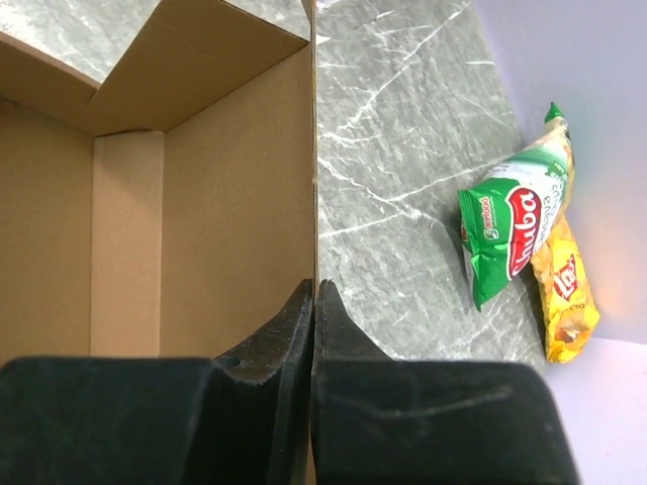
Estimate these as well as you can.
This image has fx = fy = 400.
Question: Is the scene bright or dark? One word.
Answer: Bright

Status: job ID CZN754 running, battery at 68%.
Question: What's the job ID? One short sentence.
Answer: The job ID is CZN754.

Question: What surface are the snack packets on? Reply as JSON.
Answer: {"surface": "grey marble-patterned surface with white veins"}

Question: From where this photo was taken, how far away is the spot at (x=630, y=74) in centimeters? Tell me briefly.
Answer: I'd estimate 49.7 cm.

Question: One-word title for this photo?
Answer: Packing

